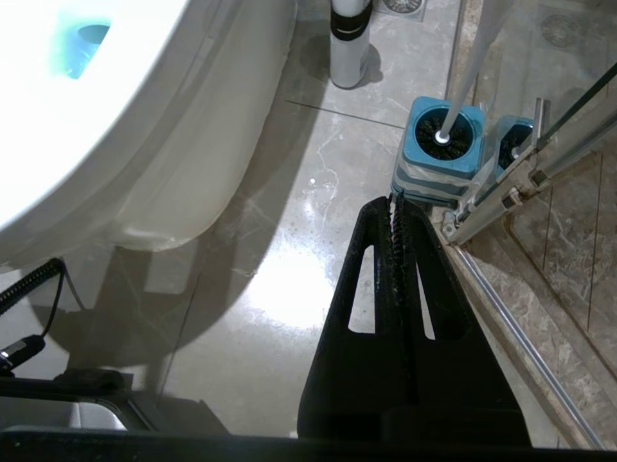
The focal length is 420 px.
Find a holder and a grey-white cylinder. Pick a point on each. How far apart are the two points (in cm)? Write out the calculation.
Holder: pixel (444, 138), depth ≈ 55.8 cm
Grey-white cylinder: pixel (348, 52), depth ≈ 65.5 cm
Offset across the image ≈ 20.6 cm
Depth offset = 65.5 - 55.8 = 9.7 cm
Straight-line distance = sqrt(offset across the image^2 + depth offset^2) = sqrt(20.6^2 + 9.7^2) = 22.8 cm
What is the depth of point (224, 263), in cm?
67.1
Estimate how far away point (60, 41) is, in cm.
50.0
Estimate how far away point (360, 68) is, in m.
0.71
